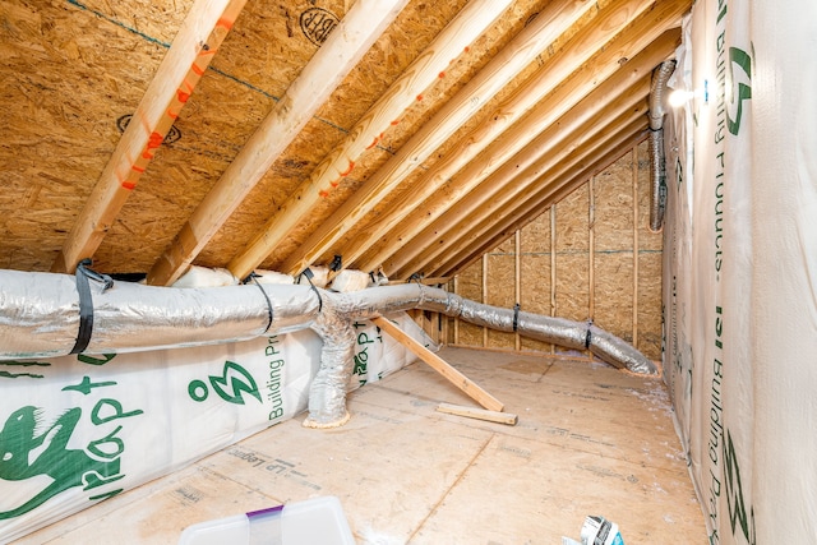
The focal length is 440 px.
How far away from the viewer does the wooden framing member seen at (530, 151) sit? 2.83m.
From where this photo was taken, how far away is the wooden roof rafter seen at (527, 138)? 2.47m.
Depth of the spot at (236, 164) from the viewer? 1.85m.
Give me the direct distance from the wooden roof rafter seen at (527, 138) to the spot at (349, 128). 1.04m.
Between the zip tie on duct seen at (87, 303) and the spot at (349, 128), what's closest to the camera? The zip tie on duct seen at (87, 303).
